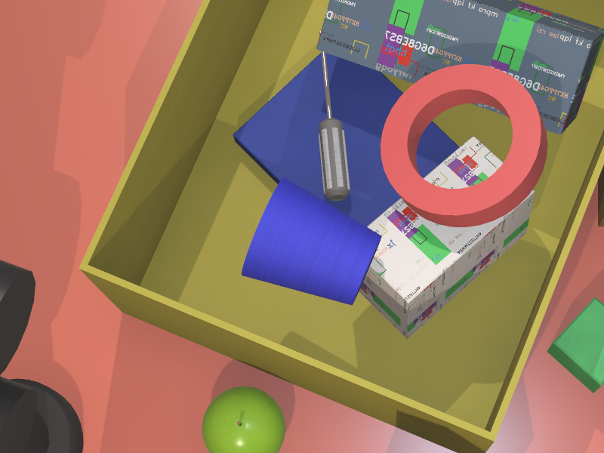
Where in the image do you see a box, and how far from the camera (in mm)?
(436,252), 1046 mm

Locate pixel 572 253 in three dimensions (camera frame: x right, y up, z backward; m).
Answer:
(0.211, -0.021, -1.157)

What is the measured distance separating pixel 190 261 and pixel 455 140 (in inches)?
9.11

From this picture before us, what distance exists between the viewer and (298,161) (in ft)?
3.811

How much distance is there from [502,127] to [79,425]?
406 mm

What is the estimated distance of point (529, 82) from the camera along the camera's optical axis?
1073 mm

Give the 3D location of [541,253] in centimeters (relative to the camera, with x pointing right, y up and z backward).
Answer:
(18.7, -2.1, -115.5)

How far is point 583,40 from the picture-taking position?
1.053 m

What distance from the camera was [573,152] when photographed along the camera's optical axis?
1173 millimetres

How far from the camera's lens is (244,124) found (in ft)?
3.842

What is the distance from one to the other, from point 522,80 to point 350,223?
0.580 feet

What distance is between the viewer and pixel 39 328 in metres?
1.167

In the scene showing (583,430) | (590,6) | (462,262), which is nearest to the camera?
(462,262)

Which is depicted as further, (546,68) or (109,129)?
(109,129)

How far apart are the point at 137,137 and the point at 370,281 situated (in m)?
0.249

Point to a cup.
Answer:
[310,246]

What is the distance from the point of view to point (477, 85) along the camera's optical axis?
1.049m

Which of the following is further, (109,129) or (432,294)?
(109,129)

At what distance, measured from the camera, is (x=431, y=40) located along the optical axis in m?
1.090
